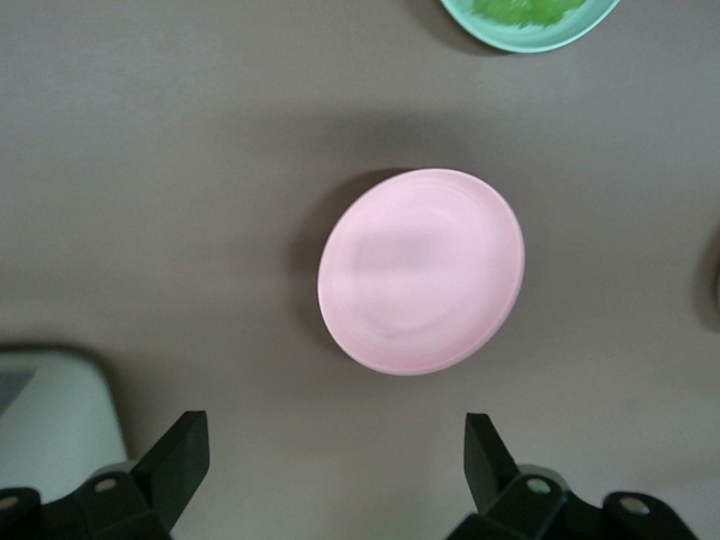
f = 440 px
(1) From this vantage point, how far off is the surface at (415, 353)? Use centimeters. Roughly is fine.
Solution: 44 centimeters
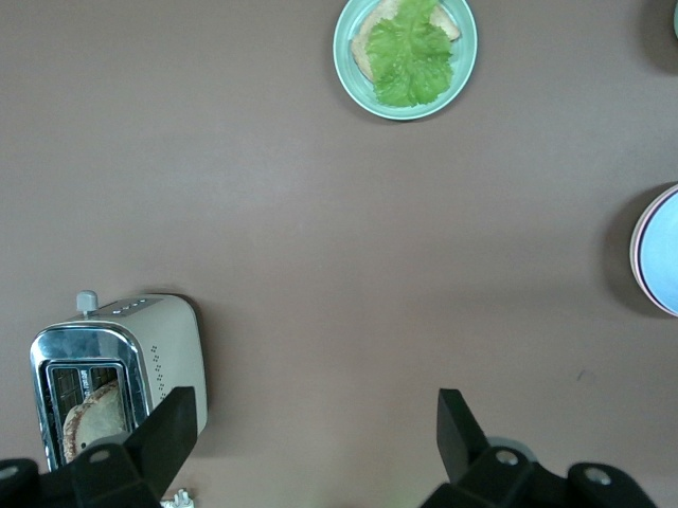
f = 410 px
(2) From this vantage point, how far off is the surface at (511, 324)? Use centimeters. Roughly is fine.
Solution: 63 centimeters
